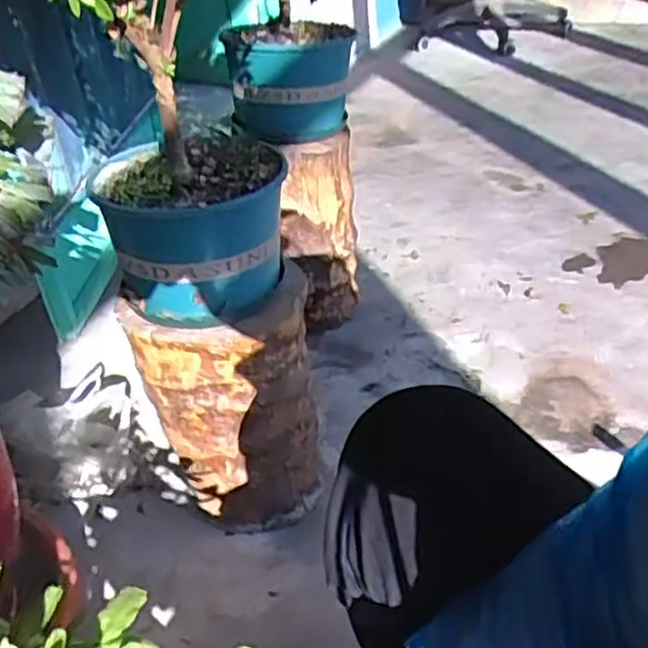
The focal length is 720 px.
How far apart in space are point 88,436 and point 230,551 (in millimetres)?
286

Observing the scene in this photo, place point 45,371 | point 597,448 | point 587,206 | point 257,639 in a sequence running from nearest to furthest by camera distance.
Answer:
1. point 257,639
2. point 597,448
3. point 45,371
4. point 587,206

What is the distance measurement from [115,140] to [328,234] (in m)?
0.51

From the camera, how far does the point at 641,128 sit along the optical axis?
77.50 inches

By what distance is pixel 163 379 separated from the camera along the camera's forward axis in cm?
79.3

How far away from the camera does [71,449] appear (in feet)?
3.19

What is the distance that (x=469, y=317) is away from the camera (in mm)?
1266

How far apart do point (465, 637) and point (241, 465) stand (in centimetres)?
52.5

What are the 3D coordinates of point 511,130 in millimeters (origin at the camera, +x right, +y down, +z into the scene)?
(497, -514, 1938)

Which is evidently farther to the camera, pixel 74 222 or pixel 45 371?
pixel 45 371

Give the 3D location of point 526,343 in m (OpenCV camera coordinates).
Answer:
(0.333, 0.033, 1.196)

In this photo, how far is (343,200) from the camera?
1.15 m

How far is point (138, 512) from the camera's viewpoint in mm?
956

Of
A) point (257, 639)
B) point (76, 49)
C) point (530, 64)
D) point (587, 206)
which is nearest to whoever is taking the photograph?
point (257, 639)

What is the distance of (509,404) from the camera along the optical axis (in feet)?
3.53

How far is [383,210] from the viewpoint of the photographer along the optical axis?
1.62 m

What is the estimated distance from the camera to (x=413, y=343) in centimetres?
120.7

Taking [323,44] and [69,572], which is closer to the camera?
[69,572]

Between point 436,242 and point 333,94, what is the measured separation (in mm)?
479

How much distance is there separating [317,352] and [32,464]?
471 mm

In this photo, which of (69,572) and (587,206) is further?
(587,206)

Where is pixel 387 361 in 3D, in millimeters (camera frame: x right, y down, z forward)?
(103, 60, 1169)

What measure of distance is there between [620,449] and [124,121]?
109.0 cm
